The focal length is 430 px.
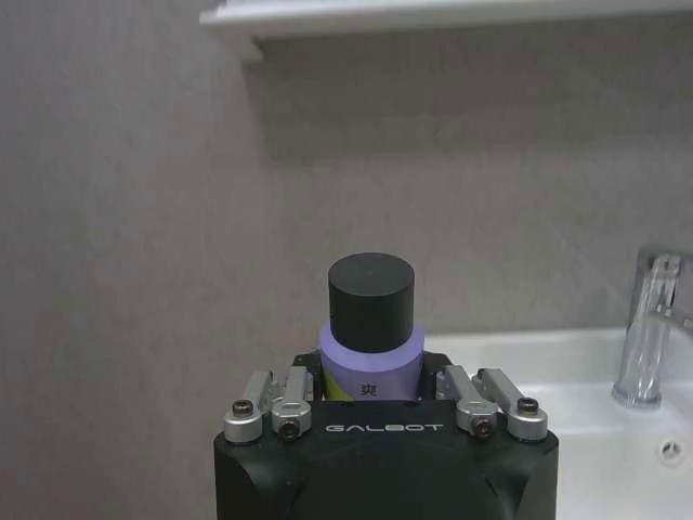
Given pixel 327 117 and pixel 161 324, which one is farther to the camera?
pixel 161 324

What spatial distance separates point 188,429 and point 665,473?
0.61 metres

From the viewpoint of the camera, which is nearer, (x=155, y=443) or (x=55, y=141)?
(x=55, y=141)

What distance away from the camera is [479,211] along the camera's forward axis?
54.7cm

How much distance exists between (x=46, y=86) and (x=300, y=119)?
1.077 feet

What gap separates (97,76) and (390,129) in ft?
1.23

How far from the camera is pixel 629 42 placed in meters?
0.50

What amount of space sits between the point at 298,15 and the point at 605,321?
531 millimetres

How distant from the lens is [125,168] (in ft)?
1.83

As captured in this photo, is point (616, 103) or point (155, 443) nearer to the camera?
point (616, 103)

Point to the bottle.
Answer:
[370,316]

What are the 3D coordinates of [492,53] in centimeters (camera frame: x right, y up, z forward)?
(17.3, 25.3, 50.7)

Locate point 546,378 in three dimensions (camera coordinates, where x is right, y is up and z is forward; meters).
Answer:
(0.261, -0.149, 0.558)

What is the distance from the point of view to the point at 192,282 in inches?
23.05

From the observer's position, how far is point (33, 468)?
0.66 m

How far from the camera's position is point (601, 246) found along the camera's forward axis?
55.0 cm

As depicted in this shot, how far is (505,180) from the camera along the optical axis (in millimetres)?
538

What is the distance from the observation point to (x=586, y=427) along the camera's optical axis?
483 millimetres
